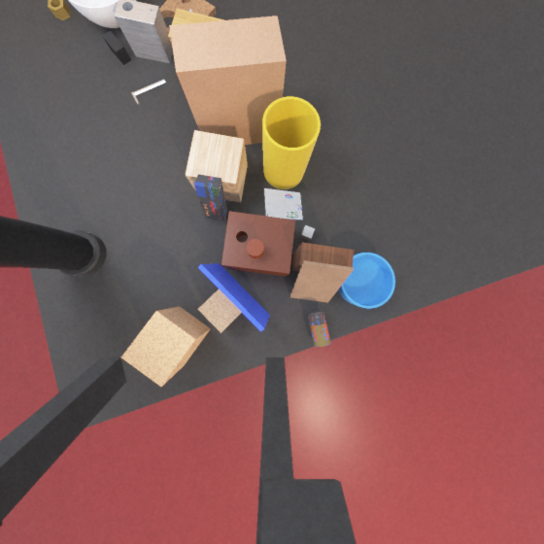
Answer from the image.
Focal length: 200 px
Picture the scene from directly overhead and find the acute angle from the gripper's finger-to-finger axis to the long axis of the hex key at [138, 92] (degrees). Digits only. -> 29
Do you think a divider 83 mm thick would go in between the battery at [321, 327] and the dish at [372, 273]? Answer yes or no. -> No.
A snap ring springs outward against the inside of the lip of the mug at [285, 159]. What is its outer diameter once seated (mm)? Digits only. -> 84
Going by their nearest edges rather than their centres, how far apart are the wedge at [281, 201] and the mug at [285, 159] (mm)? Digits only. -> 9
